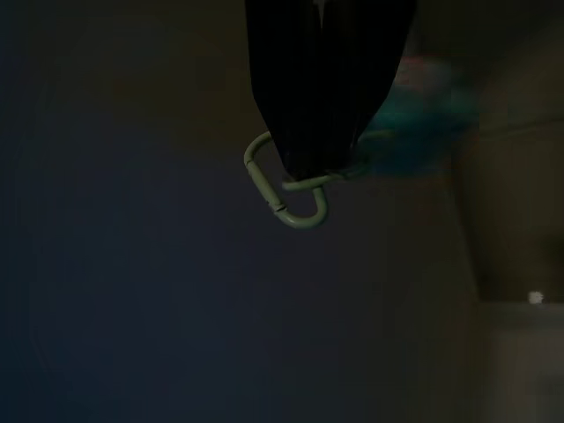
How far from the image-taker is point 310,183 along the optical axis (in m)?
0.092

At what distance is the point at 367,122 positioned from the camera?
0.076 meters

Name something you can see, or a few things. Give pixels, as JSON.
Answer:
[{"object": "pale green carabiner", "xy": [289, 198]}]

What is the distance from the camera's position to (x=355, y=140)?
3.06 inches
